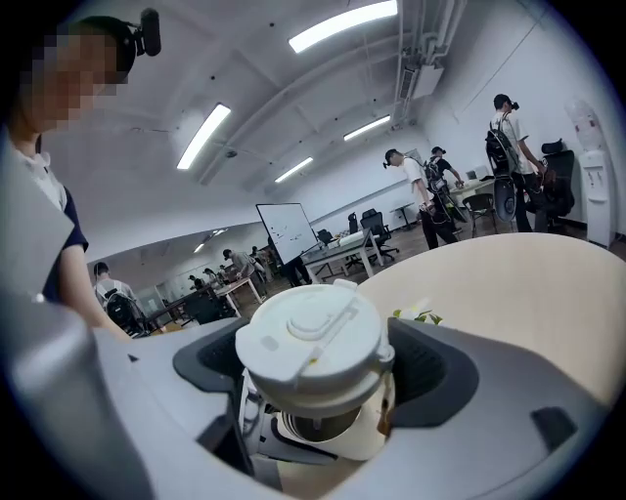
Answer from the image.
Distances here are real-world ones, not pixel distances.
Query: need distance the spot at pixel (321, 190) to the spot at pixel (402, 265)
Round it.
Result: 4.4 meters.
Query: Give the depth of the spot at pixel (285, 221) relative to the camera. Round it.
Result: 2.2 meters.
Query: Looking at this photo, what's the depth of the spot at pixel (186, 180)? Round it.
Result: 2.6 meters.
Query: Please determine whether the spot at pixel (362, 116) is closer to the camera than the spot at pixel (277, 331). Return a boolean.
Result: False
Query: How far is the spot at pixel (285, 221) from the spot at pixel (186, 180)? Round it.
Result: 2.8 meters.
